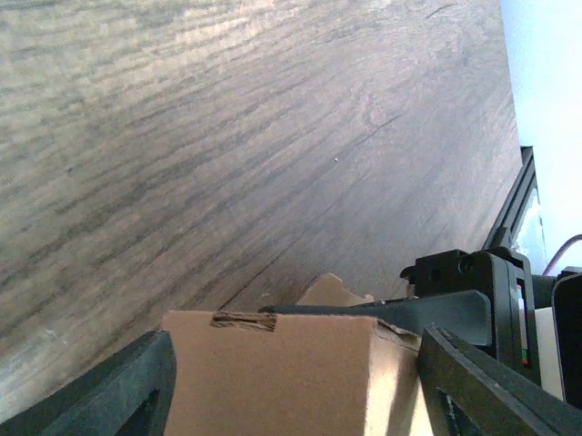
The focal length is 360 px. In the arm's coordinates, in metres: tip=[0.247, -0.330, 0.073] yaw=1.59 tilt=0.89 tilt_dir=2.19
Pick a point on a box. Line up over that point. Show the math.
Box: pixel (269, 374)
Going straight down, the gripper lands at: (296, 350)
Offset right in the image ≈ -0.009 m
Offset up in the image ≈ -0.004 m
Image right, in the arm's axes = (cos(yaw), sin(yaw)) = (cos(1.59), sin(1.59)) = (-0.019, 1.000)
Image up, in the arm's axes = (-sin(yaw), cos(yaw)) = (-1.000, -0.019)
Move = offset right × image right + offset up × image up = -0.009 × (-0.019, 1.000) + (-0.004) × (-1.000, -0.019) = (0.004, -0.009) m
New position = tip + move = (0.247, -0.330) + (0.004, -0.009) = (0.251, -0.339) m
Length of the move = √(0.004² + (-0.009)²) = 0.010 m
Lined up before moving (within 0.02 m)? 0.010 < 0.02, so yes
